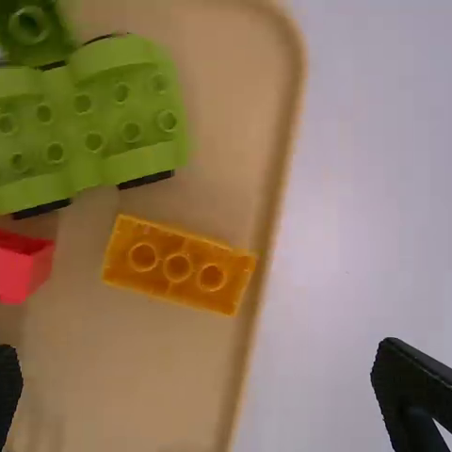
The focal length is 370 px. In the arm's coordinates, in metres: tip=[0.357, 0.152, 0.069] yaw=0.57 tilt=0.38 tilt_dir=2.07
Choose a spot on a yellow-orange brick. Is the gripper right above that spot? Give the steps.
Yellow-orange brick: pixel (177, 268)
Going straight down, the gripper lands at: (192, 290)
Error right in the image ≈ -0.007 m
Error up in the image ≈ 0.010 m
Image right, in the arm's axes = (cos(yaw), sin(yaw)) = (cos(0.57), sin(0.57)) = (0.842, 0.540)
Image up, in the arm's axes = (-sin(yaw), cos(yaw)) = (-0.540, 0.842)
Move = error right × image right + error up × image up = -0.007 × (0.842, 0.540) + 0.010 × (-0.540, 0.842) = (-0.011, 0.005) m
Goal = tip + move = (0.357, 0.152) + (-0.011, 0.005) = (0.346, 0.157) m
Length of the move = √((-0.011)² + 0.005²) = 0.012 m
Lined up (within 0.02 m)? 0.012 < 0.02, so yes
